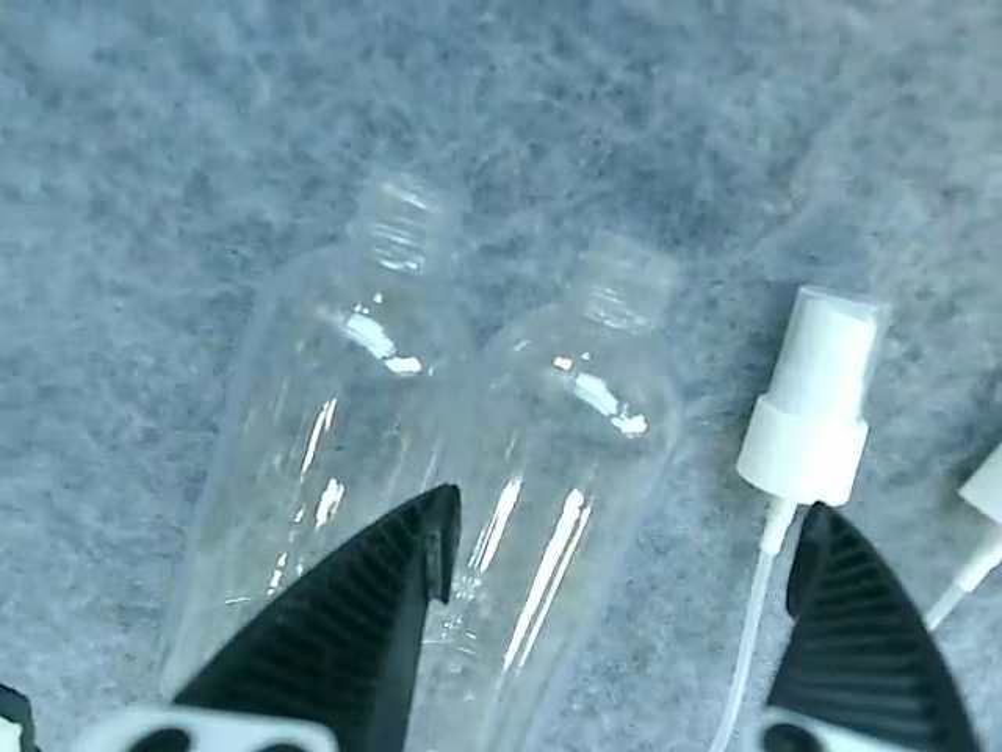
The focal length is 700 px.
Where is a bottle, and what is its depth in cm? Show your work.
Pixel: (565, 430)
Endpoints: (440, 466), (631, 536)
Apparent span = sqrt((631 - 440)**2 + (536 - 466)**2) = 203 px
Real span ~ 4.8 cm
Depth = focal length * real span / apparent span = 700 * 4.8 / 203 = 16.6 cm
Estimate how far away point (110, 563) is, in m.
0.17
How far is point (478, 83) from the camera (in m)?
0.14
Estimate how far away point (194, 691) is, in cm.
7.5
